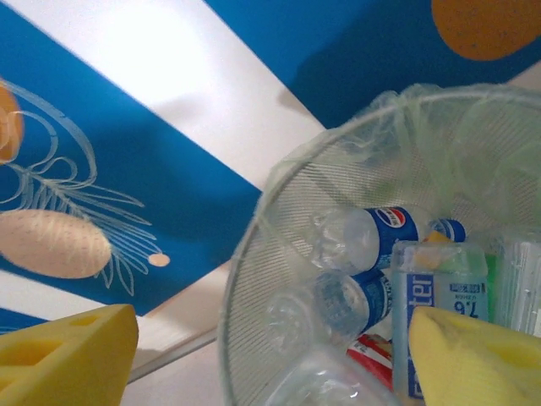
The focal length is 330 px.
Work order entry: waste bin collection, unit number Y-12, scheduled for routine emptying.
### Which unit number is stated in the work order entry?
Unit number Y-12

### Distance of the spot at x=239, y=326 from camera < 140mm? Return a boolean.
False

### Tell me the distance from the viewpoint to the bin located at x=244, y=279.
282mm

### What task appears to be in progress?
Handling rubbish at a bin

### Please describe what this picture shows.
The picture shows a view between two yellow gripper fingers into a lined mesh bin holding empty plastic bottles and packaging, beside a blue and white patterned surface.

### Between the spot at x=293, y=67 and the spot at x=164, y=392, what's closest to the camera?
The spot at x=293, y=67

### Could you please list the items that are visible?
There are a mesh bin with a liner, clear plastic bottles and other plastic packaging, a red item, a blue and white patterned surface, and two yellow gripper fingers.

